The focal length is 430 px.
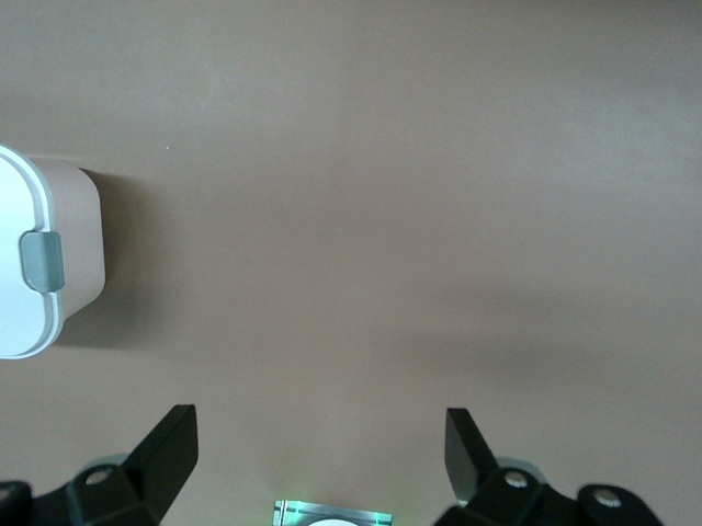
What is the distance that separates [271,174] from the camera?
0.573 metres

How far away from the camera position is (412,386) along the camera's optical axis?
0.640 metres

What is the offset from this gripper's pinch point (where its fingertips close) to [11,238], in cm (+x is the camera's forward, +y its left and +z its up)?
(27.0, 34.2, 8.7)

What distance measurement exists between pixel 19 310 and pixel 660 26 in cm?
82.3

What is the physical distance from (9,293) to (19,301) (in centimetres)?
1.3

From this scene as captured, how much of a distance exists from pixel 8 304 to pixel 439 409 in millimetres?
567

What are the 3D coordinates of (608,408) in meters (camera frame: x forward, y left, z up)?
(0.644, -0.390, -0.220)

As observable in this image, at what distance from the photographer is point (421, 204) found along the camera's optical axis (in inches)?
22.78

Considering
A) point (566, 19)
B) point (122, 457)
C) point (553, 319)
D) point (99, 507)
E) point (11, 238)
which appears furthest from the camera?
point (122, 457)

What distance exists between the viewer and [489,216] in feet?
1.907

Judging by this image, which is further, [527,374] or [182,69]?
[527,374]

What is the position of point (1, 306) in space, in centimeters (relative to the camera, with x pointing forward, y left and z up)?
(44.9, 37.6, -4.4)

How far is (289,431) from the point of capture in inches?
25.98

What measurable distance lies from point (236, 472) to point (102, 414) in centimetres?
22.8

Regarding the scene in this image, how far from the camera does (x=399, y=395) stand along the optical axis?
0.643 m

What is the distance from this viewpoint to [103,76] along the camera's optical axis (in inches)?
21.52

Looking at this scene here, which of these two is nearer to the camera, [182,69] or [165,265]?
[182,69]

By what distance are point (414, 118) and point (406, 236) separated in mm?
155

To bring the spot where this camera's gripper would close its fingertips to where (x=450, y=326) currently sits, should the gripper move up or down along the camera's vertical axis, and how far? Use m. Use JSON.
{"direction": "down", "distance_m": 0.030}

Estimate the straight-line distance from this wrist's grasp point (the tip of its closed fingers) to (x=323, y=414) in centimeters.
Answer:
52.0

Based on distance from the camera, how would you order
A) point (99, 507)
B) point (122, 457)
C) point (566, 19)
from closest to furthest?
point (99, 507) → point (566, 19) → point (122, 457)

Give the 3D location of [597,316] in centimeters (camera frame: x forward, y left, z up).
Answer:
(61.1, -35.3, -7.5)

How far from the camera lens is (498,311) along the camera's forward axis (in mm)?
612

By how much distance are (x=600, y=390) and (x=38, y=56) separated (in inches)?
35.80

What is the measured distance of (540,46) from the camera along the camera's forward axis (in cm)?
53.2

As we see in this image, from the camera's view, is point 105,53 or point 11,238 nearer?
point 11,238

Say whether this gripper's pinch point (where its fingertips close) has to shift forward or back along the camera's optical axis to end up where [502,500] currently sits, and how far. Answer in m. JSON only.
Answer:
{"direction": "back", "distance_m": 0.066}
